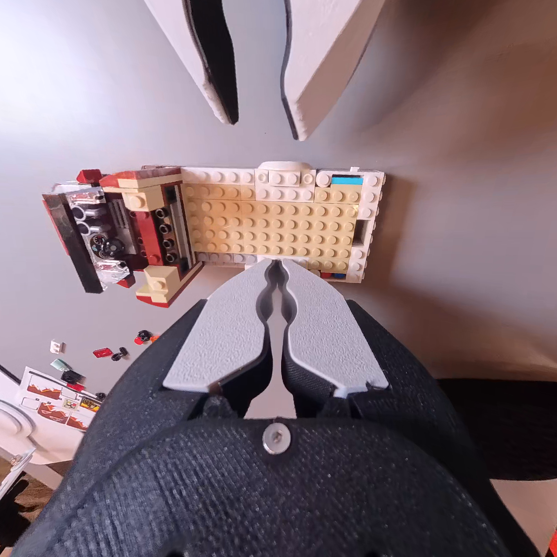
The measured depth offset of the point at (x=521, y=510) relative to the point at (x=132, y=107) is 165 mm.
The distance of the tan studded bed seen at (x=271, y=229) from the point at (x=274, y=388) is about 168 mm.
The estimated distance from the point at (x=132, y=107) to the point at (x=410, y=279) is 203 mm.
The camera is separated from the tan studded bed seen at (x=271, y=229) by 138 mm.
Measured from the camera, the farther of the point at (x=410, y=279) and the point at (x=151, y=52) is the point at (x=410, y=279).
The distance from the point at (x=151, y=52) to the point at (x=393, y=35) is 119 mm.
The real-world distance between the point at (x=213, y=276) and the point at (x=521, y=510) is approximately 479 mm.
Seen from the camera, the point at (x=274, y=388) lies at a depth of 233 mm.
